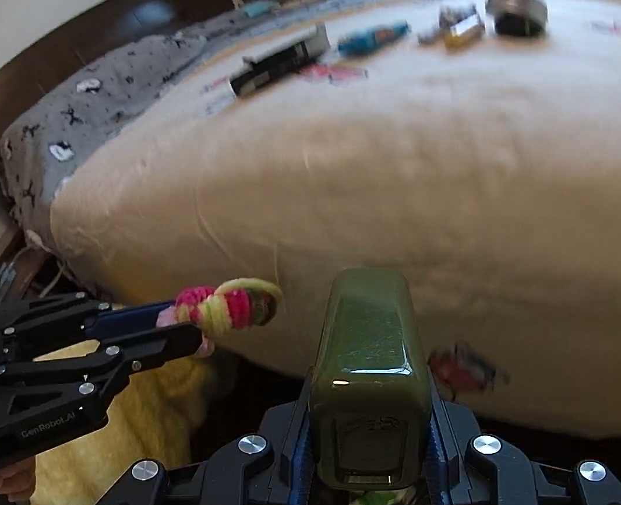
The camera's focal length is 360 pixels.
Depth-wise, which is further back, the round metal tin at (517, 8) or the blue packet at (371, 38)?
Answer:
The blue packet.
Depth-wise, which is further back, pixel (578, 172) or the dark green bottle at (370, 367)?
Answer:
Pixel (578, 172).
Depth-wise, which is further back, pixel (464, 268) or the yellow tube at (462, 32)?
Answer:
The yellow tube at (462, 32).
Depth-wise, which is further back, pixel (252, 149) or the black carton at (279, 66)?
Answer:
The black carton at (279, 66).
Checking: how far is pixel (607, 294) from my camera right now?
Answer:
~117 mm.
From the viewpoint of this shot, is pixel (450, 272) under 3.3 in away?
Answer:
Nope.
